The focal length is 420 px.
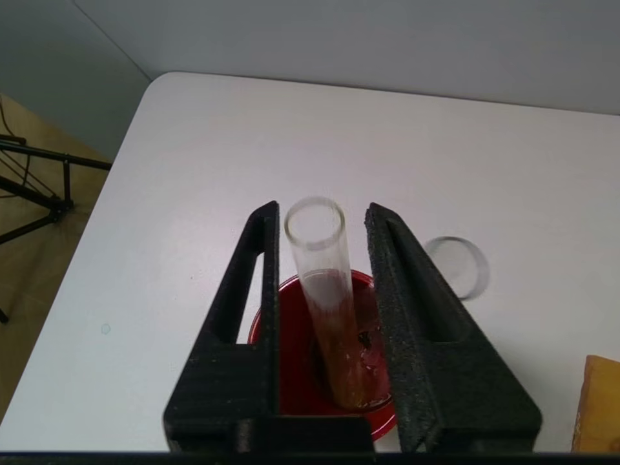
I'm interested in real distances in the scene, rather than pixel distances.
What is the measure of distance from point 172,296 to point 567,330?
10.88 inches

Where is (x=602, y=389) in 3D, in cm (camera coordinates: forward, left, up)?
(23.4, -15.9, -8.5)

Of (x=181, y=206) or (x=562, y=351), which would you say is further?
(x=181, y=206)

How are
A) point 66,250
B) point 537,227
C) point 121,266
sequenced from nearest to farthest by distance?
point 537,227 → point 121,266 → point 66,250

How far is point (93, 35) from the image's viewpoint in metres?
0.379

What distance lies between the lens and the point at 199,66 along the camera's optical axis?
0.382 meters

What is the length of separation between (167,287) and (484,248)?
24.1 cm

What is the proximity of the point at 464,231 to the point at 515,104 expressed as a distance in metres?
0.103

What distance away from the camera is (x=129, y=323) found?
0.334 meters

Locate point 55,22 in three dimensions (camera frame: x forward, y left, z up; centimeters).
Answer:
(37.6, 24.1, 19.8)

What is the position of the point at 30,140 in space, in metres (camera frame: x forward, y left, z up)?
(1.598, 1.123, 0.369)

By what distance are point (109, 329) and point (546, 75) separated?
14.58 inches

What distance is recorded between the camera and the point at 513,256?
27.7 cm

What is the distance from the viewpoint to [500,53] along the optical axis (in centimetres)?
26.1

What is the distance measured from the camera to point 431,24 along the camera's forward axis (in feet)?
0.832

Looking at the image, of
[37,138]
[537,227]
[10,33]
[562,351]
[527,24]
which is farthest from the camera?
[37,138]

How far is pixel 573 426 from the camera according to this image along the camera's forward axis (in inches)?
9.54

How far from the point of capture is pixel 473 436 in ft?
0.216

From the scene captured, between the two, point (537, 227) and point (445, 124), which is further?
point (445, 124)

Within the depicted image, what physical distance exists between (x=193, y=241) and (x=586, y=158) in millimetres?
291

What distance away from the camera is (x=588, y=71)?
0.255 metres

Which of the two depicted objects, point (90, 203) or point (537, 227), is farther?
point (90, 203)

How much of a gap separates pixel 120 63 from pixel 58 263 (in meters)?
1.182
